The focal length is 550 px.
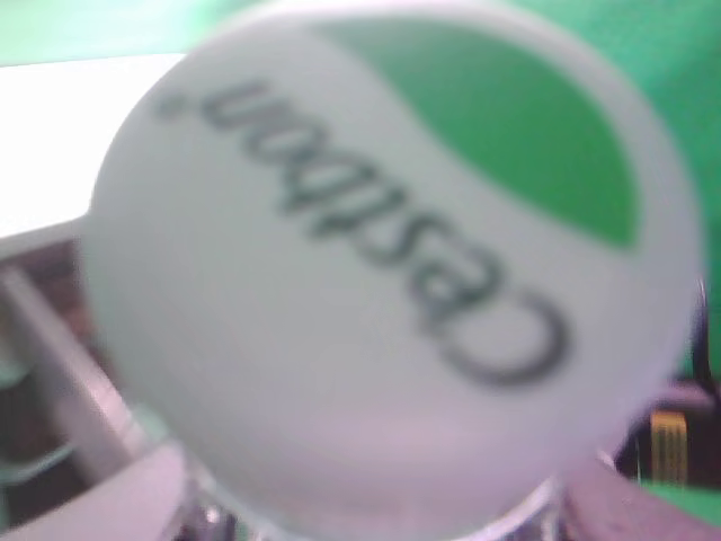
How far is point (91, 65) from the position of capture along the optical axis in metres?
0.55

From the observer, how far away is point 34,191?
35.3 centimetres

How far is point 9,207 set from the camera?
0.34m

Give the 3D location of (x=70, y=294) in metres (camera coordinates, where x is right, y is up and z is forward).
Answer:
(-0.201, -0.030, 0.388)

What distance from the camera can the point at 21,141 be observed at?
0.40 metres

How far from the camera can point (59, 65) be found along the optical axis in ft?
1.75

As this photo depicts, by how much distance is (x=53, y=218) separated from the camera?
1.110 feet

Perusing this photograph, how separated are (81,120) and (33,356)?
0.19m

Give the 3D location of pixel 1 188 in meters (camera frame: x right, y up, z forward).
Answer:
(-0.223, 0.039, 0.347)

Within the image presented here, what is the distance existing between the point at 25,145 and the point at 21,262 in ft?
0.32

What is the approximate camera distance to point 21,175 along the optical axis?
364 mm

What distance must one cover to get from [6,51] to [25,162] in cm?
19.9

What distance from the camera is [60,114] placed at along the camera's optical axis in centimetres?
44.8

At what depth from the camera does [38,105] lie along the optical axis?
1.490 feet

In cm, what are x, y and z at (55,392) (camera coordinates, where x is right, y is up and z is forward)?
(-22.4, -10.3, 41.1)
